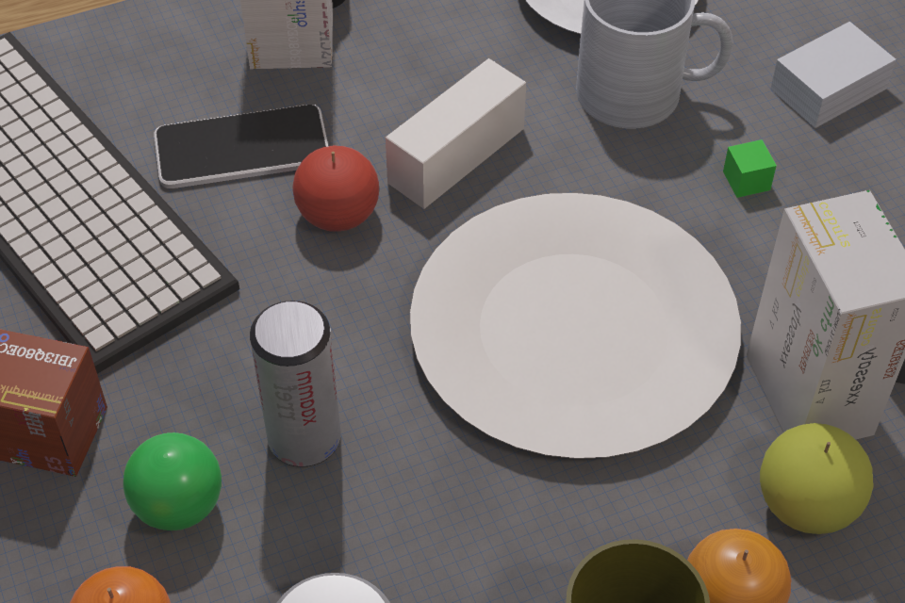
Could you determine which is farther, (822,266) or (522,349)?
(522,349)

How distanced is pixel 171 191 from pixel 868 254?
56.7 cm

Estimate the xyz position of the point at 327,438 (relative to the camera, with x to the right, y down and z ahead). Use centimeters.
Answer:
(-8.8, 9.6, 110.1)

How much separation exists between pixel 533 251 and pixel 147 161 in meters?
0.332

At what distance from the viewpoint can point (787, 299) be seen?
1.074 meters

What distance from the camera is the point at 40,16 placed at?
2.411m

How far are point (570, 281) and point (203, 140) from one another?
33.3cm

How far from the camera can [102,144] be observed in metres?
1.292

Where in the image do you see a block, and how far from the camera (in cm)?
[832, 73], 131.3 cm

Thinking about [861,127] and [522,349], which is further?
[861,127]

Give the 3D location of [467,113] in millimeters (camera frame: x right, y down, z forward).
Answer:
(12, -151, 1256)

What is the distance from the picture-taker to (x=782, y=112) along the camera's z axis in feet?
4.378

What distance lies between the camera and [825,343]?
1027 mm

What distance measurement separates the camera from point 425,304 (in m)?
1.190

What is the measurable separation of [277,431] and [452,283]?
0.657 feet

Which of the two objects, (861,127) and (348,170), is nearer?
(348,170)

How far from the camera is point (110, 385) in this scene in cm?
116.3

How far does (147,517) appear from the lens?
105.2 centimetres
